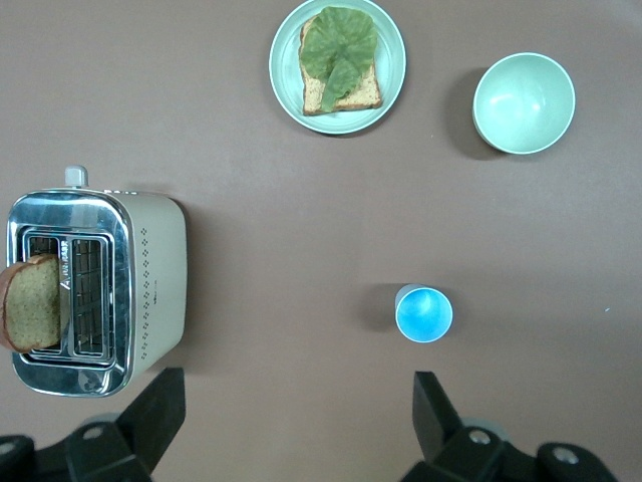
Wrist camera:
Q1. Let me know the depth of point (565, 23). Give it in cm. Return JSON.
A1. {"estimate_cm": 56.5}

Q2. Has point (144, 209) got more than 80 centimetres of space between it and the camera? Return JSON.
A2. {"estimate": false}

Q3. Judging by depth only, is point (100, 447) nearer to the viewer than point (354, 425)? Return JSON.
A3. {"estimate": true}

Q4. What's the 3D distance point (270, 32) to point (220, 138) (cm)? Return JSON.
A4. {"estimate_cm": 17.6}

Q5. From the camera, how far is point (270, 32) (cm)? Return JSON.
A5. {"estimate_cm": 58.8}

